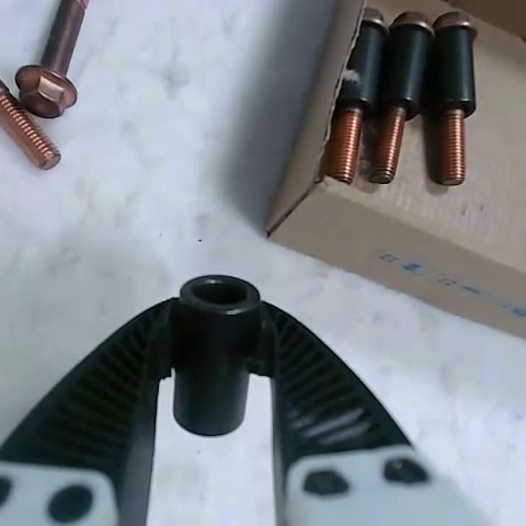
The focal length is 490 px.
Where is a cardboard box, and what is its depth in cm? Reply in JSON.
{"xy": [435, 275], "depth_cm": 16.5}
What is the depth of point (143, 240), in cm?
17.9
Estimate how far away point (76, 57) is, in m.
0.198
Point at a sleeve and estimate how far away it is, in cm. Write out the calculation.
Pixel: (212, 382)
Endpoints: (218, 275), (225, 435)
Size in pixels = √((225 - 218)² + (435 - 275)²) = 160 px
Physical size ≈ 4.2 cm
Depth = focal length · physical size / size in pixels = 490 · 4.2 / 160 = 12.9 cm
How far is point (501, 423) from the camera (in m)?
0.183
